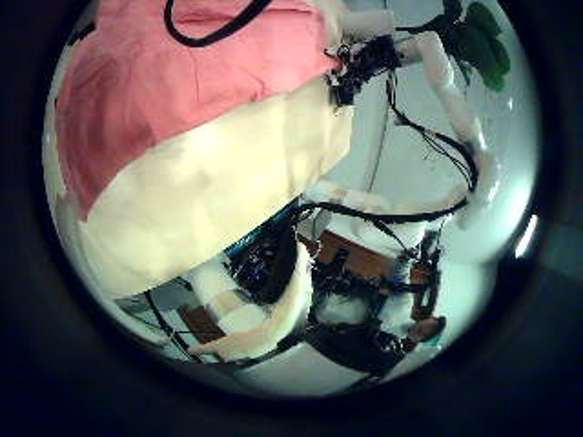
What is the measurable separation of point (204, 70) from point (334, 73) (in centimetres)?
37.4

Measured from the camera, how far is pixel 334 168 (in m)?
1.38

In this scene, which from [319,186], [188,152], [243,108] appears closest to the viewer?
[188,152]

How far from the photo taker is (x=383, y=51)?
0.26 meters

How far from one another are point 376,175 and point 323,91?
108.7cm

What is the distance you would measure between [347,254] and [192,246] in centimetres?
35.8

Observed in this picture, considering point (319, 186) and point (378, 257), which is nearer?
point (319, 186)

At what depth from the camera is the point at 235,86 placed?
6.60 inches

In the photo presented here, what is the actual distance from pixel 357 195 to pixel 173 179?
48.2 centimetres

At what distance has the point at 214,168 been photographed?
0.20 meters

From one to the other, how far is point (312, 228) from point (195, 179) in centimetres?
126.5

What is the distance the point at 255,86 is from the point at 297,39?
174 millimetres

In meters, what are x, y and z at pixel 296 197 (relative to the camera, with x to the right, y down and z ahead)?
(0.009, 0.190, 0.507)

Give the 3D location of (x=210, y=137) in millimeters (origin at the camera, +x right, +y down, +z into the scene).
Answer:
(-122, -15, 184)

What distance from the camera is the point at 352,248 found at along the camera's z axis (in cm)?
127.8

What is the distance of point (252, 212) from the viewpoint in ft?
0.93

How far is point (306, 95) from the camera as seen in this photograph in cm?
34.3

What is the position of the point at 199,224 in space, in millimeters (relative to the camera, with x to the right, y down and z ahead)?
(-162, 133, 187)

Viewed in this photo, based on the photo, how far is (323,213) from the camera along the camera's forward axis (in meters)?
1.27

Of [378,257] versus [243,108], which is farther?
[378,257]

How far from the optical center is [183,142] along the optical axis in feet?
0.50

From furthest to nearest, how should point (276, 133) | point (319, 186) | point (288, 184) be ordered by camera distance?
1. point (319, 186)
2. point (288, 184)
3. point (276, 133)

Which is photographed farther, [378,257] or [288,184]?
[378,257]
